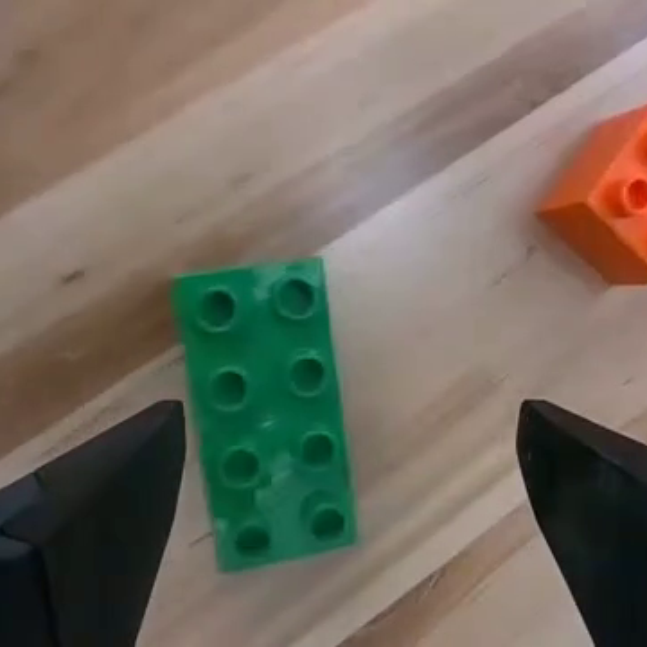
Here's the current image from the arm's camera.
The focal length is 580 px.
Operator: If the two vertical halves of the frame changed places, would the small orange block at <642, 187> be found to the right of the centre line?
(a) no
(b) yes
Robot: a
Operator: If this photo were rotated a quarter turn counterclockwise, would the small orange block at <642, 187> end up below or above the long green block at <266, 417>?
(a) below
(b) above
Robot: b
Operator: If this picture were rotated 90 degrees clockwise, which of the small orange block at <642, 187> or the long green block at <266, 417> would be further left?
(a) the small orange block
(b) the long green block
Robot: b
